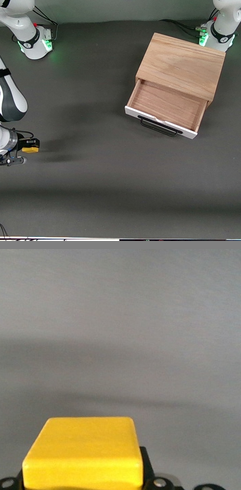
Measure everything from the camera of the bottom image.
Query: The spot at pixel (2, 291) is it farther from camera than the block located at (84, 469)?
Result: Yes.
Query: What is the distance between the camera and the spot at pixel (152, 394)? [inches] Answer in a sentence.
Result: The camera is separated from the spot at pixel (152, 394) by 10.2 in.
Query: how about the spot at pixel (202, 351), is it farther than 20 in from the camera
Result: No.
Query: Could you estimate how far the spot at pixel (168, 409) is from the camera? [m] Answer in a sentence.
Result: The range from the camera to the spot at pixel (168, 409) is 0.263 m.
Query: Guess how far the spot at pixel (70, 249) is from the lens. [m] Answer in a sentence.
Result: The range from the camera to the spot at pixel (70, 249) is 0.227 m.
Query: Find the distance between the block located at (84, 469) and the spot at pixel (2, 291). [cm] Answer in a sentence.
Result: The 3D distance between the block located at (84, 469) and the spot at pixel (2, 291) comes to 19.8 cm.
